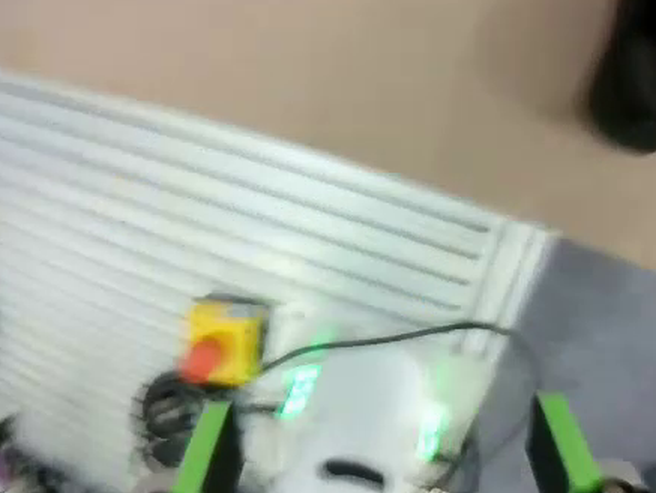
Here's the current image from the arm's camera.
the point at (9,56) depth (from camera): 441 mm
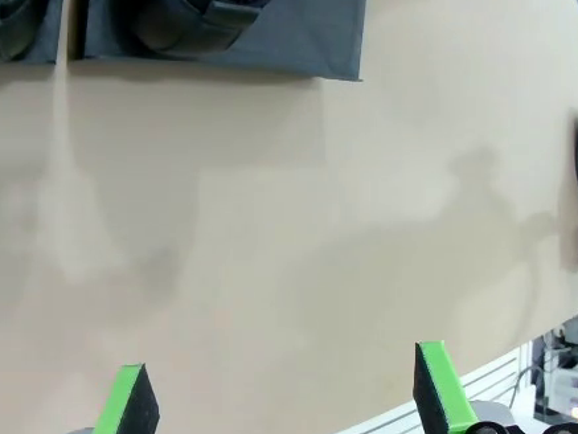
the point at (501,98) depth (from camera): 584 mm
